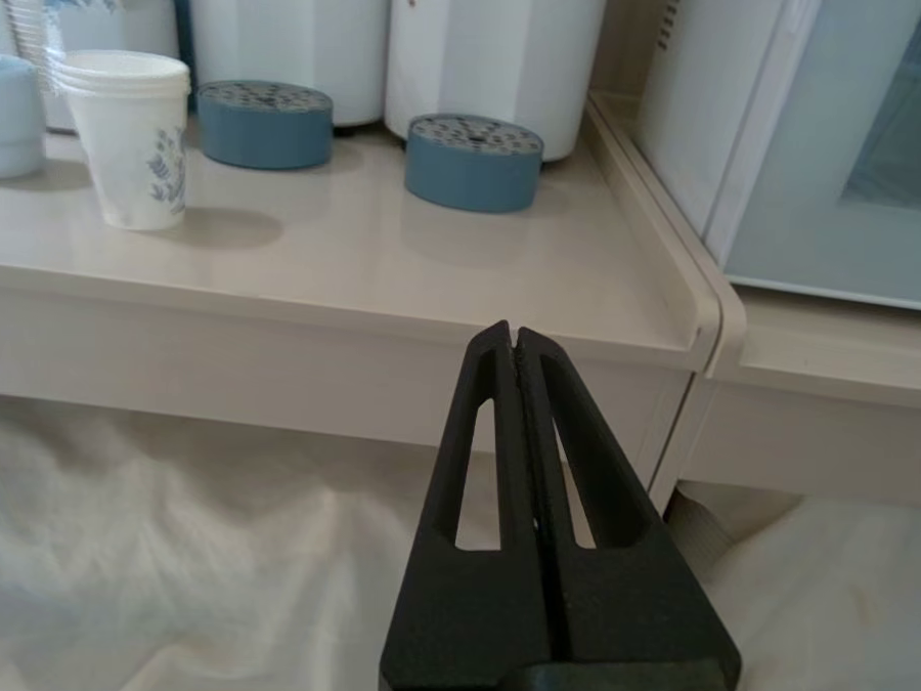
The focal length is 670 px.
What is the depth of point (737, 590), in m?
0.66
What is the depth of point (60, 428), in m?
0.71
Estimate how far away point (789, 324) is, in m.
0.46
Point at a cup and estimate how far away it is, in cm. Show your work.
Pixel: (130, 144)
Edges: (121, 50), (121, 228)
Size in the image = 228 − 50 = 178 px
Physical size ≈ 11.3 cm
Depth = focal length × physical size ÷ size in the image = 670 × 11.3 ÷ 178 = 42.5 cm
